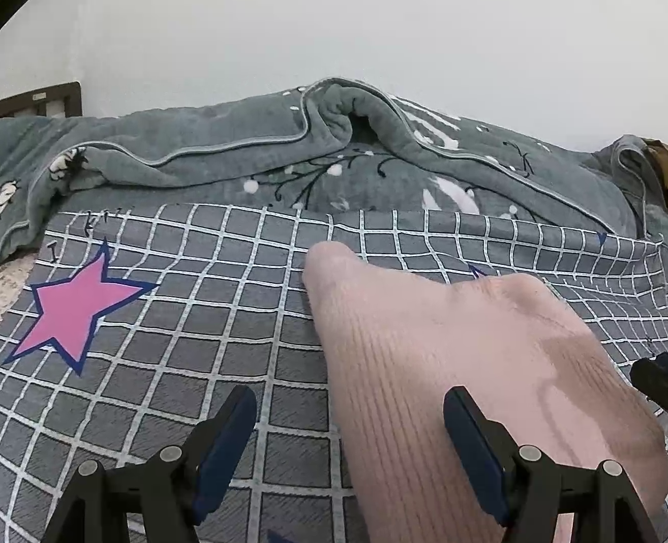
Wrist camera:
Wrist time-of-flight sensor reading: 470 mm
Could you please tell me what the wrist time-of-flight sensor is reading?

The wrist time-of-flight sensor is reading 470 mm.

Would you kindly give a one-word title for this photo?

Laundry

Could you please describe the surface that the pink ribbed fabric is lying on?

It is lying on a grey sheet with a white grid pattern and star shapes.

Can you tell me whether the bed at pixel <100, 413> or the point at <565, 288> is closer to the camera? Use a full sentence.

Of the bed at pixel <100, 413> and the point at <565, 288>, the camera is closer to the bed at pixel <100, 413>.

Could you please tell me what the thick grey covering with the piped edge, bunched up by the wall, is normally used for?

Keeping warm in bed

